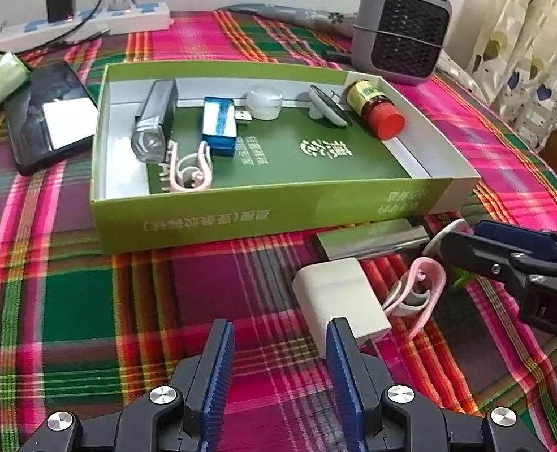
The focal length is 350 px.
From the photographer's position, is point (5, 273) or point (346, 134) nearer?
point (5, 273)

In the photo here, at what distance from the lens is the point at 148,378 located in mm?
127

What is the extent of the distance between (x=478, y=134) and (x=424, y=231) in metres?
0.233

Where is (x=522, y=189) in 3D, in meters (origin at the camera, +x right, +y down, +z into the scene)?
(0.249, -0.040, 0.292)

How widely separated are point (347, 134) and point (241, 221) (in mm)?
146

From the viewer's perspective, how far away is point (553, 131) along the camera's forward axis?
2.573 ft

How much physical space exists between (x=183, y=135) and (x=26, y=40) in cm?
32.9

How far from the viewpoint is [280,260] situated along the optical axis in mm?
180

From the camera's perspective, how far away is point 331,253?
0.177 meters

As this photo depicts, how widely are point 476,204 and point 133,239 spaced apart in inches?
9.88

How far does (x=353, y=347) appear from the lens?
98 mm

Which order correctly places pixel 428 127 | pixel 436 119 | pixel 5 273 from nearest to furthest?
pixel 5 273
pixel 428 127
pixel 436 119

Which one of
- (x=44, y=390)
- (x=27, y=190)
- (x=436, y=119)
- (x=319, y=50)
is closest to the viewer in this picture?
(x=44, y=390)

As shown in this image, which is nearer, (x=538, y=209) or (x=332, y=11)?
(x=538, y=209)

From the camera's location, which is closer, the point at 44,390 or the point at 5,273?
the point at 44,390

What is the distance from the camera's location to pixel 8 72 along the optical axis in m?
0.209

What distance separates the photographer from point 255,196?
15.4 cm

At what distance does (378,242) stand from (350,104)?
15.8 cm

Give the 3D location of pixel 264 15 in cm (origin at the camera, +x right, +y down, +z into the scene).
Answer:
(-2.1, -33.7, 48.5)

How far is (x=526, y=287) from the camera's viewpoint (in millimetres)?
109

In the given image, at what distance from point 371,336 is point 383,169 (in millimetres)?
145

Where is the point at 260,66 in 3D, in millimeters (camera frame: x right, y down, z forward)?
(-14, -126, 256)

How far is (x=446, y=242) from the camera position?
17.1 centimetres
